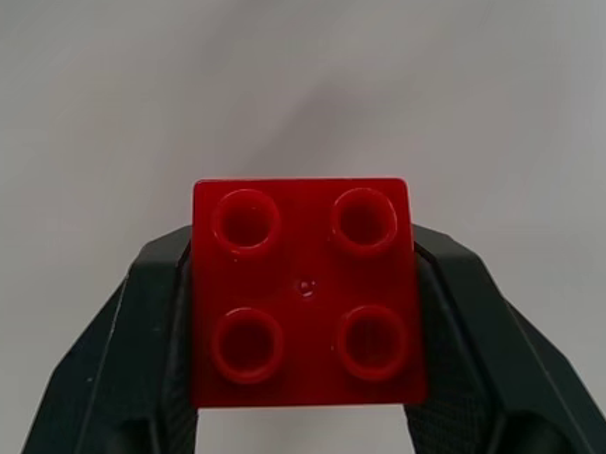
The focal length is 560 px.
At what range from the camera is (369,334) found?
0.256ft

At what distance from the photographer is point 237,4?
0.539 feet

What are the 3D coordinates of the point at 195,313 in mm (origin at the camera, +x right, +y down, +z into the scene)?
(-15, 12, 78)

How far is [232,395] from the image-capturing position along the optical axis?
2.99 inches

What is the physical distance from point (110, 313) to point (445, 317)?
42mm

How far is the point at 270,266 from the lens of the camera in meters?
0.08

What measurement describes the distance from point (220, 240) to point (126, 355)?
0.84 inches

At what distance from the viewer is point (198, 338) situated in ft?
0.25

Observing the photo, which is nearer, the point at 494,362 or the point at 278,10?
the point at 494,362

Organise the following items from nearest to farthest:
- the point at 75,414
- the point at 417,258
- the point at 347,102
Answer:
1. the point at 75,414
2. the point at 417,258
3. the point at 347,102

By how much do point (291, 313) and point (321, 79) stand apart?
0.10 meters

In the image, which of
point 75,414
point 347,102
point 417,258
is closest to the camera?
point 75,414

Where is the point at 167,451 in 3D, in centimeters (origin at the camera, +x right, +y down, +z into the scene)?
(-1.5, 2.5, 6.2)

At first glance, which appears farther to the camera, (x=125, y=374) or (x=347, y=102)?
(x=347, y=102)

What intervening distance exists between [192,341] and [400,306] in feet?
0.10

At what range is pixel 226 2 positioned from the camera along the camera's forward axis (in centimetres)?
16.4

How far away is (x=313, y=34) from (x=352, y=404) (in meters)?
0.12

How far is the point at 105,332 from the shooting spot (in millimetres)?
66

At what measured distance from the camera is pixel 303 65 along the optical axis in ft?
0.53

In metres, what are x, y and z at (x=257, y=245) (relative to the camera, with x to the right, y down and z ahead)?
(-0.007, 0.003, 0.078)

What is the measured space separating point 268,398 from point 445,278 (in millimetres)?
29

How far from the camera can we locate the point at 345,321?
3.01 inches
